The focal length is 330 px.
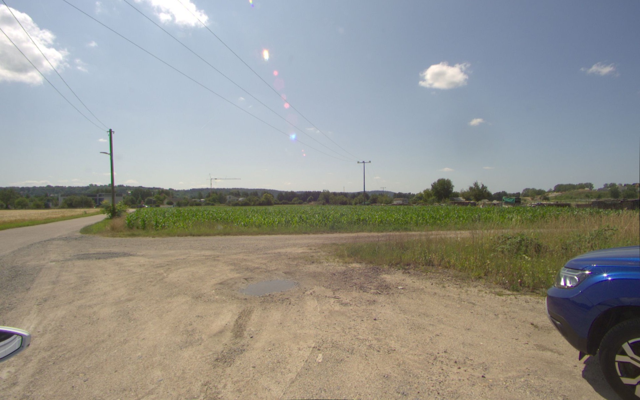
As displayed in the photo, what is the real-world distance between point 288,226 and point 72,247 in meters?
8.86

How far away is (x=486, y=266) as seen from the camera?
6808 millimetres

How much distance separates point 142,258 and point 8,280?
119 inches

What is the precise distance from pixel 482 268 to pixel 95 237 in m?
15.4

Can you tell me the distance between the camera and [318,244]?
1203cm

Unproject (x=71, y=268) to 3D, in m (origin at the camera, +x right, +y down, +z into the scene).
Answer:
(-5.82, 1.39, 7.66)

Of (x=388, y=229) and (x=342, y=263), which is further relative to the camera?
(x=388, y=229)

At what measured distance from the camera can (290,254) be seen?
9.75m

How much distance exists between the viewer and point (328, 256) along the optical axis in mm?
9467

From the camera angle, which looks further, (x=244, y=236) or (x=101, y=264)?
(x=244, y=236)

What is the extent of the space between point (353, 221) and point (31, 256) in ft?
44.6

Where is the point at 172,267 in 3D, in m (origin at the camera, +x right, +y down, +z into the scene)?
(-3.55, 1.41, 7.85)

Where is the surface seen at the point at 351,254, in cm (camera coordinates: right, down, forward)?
(88, 130, 912)

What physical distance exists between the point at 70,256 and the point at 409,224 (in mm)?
16432

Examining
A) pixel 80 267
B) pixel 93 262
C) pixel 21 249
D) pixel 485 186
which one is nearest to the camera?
pixel 80 267

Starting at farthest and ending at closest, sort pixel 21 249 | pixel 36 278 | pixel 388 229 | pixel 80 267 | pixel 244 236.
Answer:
pixel 388 229 > pixel 244 236 > pixel 21 249 > pixel 80 267 > pixel 36 278

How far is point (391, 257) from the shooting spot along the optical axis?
25.8ft

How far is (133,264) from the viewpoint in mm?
8325

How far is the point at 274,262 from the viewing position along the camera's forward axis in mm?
8538

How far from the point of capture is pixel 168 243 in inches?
488

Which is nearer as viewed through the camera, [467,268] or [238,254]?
[467,268]

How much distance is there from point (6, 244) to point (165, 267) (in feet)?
29.5

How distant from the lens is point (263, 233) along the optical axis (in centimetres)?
1508
